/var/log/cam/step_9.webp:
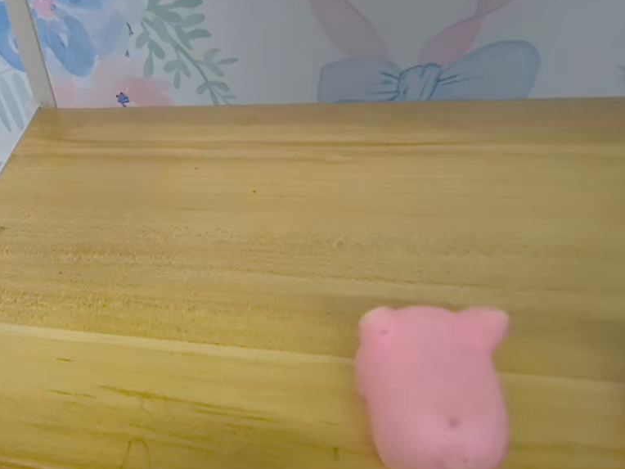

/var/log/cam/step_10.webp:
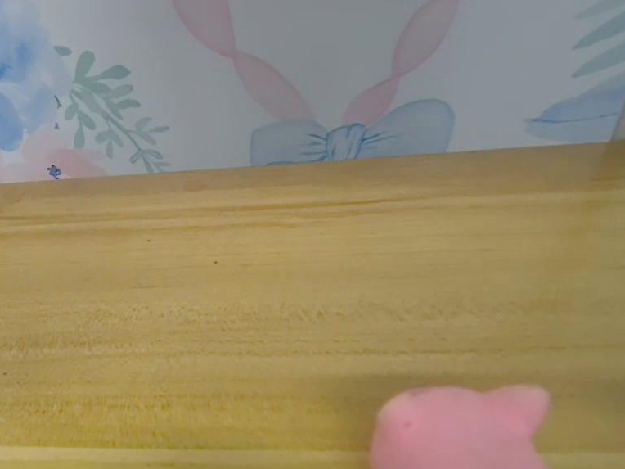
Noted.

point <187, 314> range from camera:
18.2 cm
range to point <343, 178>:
25.2 cm
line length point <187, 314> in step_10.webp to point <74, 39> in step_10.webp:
30.2 cm
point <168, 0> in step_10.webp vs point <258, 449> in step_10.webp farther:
Point <168, 0> in step_10.webp
